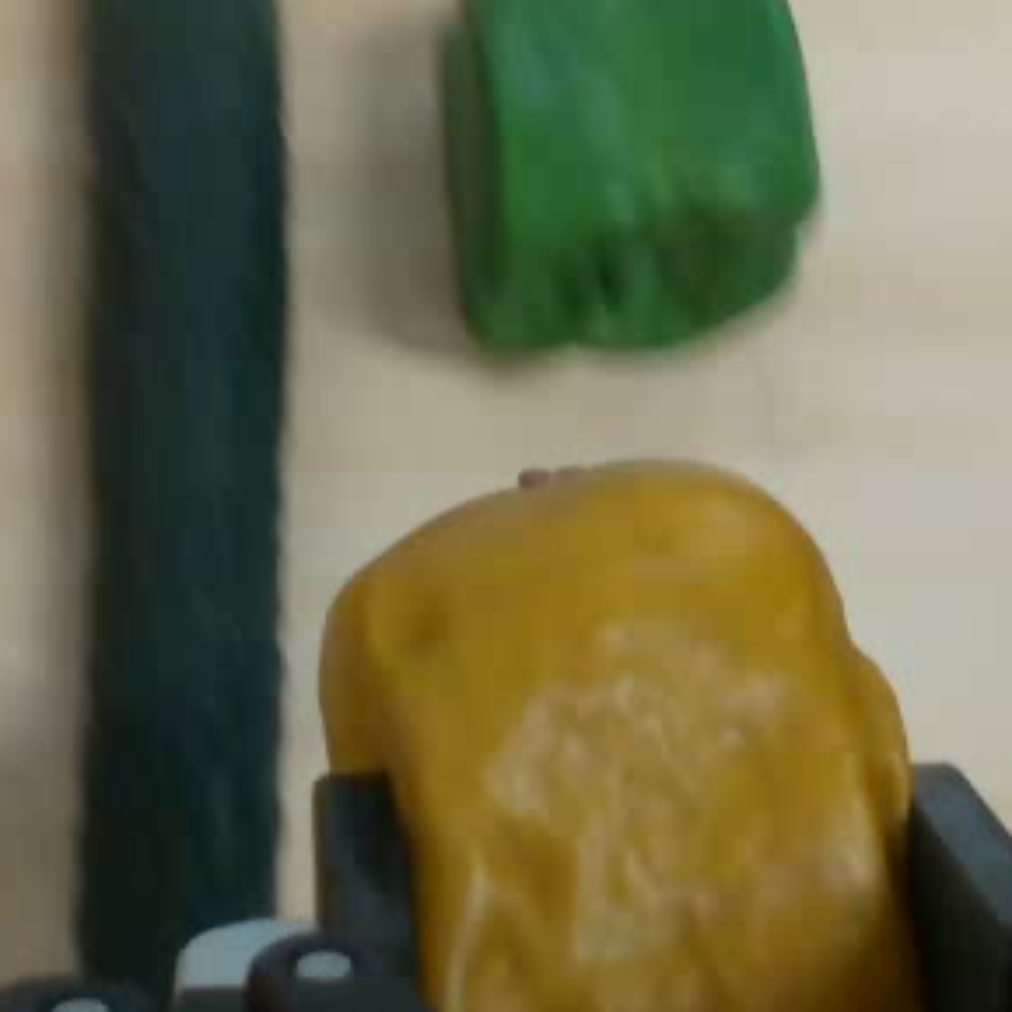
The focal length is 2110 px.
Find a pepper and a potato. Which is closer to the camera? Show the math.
Pepper: at (628, 124), depth ≈ 38.2 cm
Potato: at (649, 817), depth ≈ 17.7 cm
Comparison: 17.7 < 38.2
Closer: potato
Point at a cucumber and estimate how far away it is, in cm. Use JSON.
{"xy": [180, 397], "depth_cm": 38.1}
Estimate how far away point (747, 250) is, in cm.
39.5
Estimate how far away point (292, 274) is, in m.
0.433
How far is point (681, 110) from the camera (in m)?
0.384
